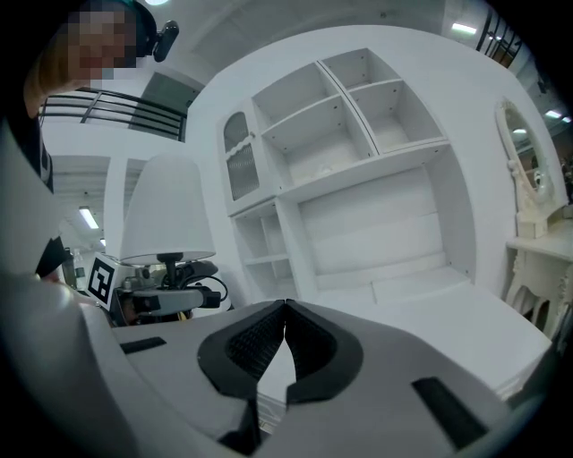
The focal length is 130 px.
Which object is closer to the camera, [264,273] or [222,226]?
[264,273]

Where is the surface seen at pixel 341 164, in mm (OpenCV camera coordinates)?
(276, -334, 621)

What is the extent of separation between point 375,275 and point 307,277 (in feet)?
1.107

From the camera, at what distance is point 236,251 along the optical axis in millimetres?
1027

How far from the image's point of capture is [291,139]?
2.064ft

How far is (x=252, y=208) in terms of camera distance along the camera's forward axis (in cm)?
59.5

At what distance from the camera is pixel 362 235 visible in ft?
2.016

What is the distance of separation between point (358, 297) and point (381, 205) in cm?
43.5

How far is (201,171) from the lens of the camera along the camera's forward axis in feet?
4.079

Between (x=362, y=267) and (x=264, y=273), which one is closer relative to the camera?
(x=362, y=267)

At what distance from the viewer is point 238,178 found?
61.2 cm

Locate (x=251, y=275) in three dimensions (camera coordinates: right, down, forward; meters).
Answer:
(-0.184, 0.237, 0.662)

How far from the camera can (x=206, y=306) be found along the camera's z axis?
6.65 inches

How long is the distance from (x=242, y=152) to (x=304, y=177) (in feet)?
1.153

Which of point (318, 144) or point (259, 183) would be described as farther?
point (318, 144)

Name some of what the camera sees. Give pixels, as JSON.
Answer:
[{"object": "lamp", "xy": [167, 209]}]

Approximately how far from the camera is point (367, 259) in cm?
60.7

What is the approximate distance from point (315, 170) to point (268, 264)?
1.986 feet
